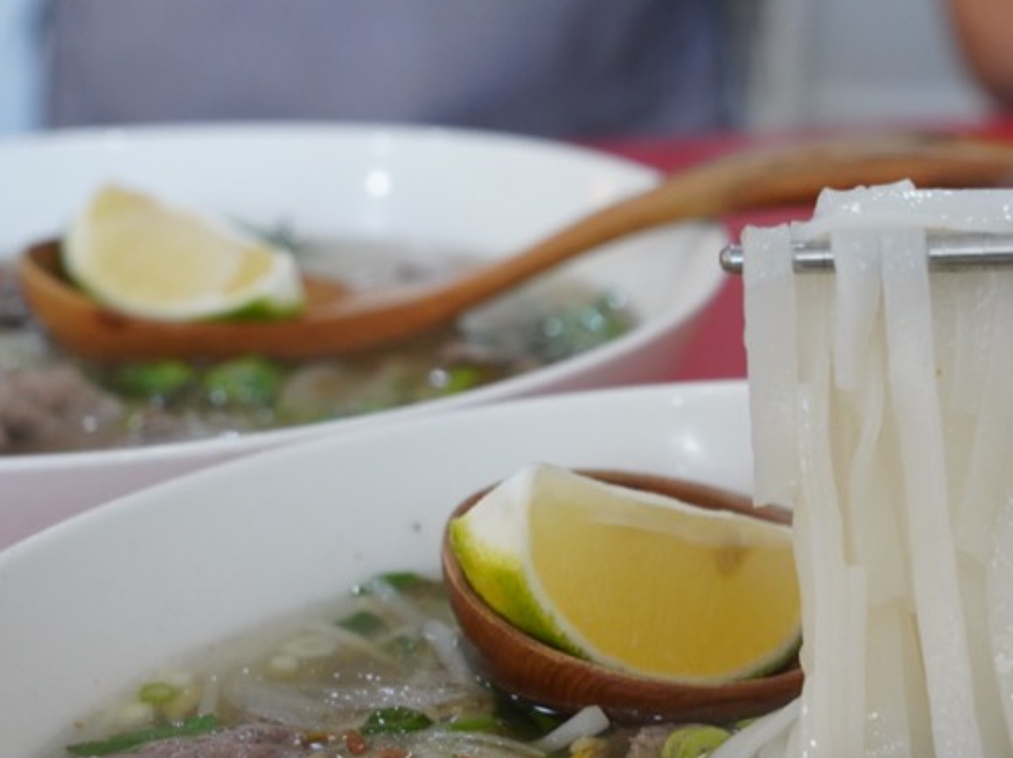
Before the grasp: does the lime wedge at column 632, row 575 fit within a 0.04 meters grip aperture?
Yes.
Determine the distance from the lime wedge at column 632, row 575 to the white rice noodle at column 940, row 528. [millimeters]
44 millimeters.
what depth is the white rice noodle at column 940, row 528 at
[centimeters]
31.5 centimeters.
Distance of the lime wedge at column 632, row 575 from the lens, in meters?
0.339 meters.
